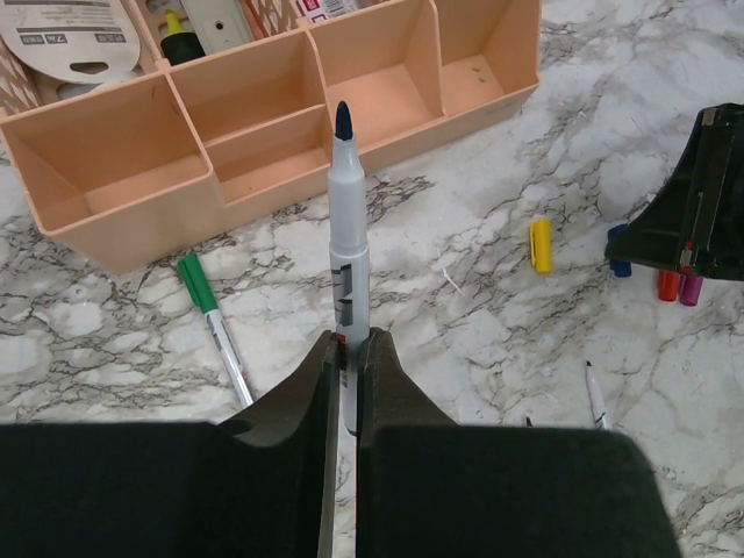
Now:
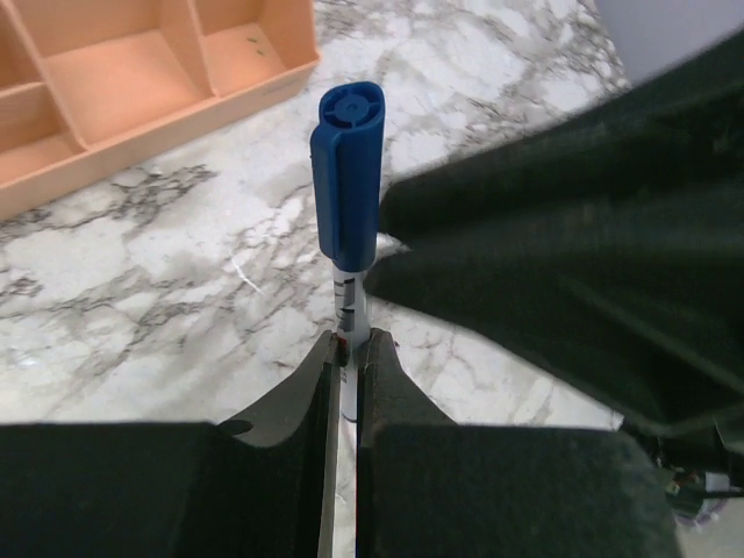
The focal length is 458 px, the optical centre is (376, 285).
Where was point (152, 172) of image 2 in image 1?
[383, 180]
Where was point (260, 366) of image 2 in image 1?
[453, 360]
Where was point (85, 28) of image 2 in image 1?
[353, 64]
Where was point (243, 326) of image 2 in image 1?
[442, 320]
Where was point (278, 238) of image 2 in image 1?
[482, 246]
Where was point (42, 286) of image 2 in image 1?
[294, 263]
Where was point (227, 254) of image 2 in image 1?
[435, 254]
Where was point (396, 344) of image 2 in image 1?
[587, 364]
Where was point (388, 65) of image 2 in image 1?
[605, 88]
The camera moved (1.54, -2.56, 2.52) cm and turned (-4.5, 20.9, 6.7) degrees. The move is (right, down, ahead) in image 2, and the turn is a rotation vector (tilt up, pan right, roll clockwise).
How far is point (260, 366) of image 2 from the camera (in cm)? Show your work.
Match in image 1: (453, 360)
Lens distortion: small
Corrected for the turn = (453, 360) rotated by (4.5, -20.9, -6.7) degrees = (291, 324)
Disparity in y = 324 - 366 = -42 px
Pixels from centre = 324 - 285 = 39 px
Depth = (focal length × move down - pixels from centre × move ahead) / disparity = (458 × (-2.56) - 39 × 2.52) / (-42) = (-1172.48 - 98.28) / (-42) = -1270.76 / (-42) = 30.3 cm
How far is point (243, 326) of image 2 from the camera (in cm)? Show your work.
Match in image 1: (442, 320)
Lens distortion: small
Corrected for the turn = (442, 320) rotated by (4.5, -20.9, -6.7) degrees = (275, 286)
Disparity in y = 286 - 326 = -40 px
Pixels from centre = 286 - 285 = 1 px
Depth = (focal length × move down - pixels from centre × move ahead) / disparity = (458 × (-2.56) - 1 × 2.52) / (-40) = (-1172.48 - 2.52) / (-40) = -1175 / (-40) = 29.4 cm
